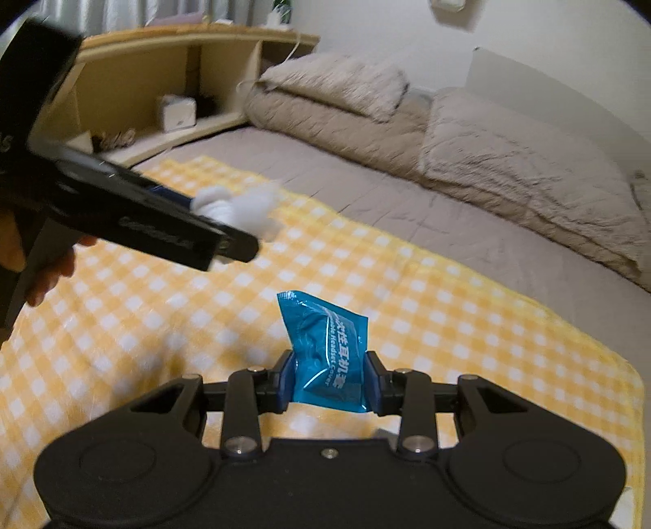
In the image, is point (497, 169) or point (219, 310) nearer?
point (219, 310)

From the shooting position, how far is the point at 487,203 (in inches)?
24.88

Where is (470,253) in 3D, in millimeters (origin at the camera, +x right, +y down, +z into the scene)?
(238, -51, 486)

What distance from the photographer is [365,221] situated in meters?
0.515

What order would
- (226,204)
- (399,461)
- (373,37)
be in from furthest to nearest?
(373,37) > (226,204) > (399,461)

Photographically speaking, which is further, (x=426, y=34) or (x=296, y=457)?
(x=426, y=34)

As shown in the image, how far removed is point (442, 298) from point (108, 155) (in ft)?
2.462

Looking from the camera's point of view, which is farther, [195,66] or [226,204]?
[195,66]

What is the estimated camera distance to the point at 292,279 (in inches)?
15.18

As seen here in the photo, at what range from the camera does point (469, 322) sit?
1.187ft

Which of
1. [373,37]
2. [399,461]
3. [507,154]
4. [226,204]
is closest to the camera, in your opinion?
[399,461]

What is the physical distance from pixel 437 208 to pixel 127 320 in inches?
23.37

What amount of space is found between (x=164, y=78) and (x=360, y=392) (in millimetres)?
1011

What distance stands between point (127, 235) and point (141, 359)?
227mm

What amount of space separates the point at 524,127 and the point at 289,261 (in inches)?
29.80

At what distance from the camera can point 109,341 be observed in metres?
0.254

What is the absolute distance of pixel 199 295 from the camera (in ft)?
1.101

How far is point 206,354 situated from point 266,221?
0.565ft

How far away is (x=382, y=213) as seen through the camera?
1.783 feet

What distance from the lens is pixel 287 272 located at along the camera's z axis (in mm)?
392

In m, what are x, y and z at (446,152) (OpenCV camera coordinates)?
(0.266, -0.305, 0.630)

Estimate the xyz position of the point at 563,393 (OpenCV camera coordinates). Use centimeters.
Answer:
(29.6, 14.3, 28.6)

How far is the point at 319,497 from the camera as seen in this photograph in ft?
0.138
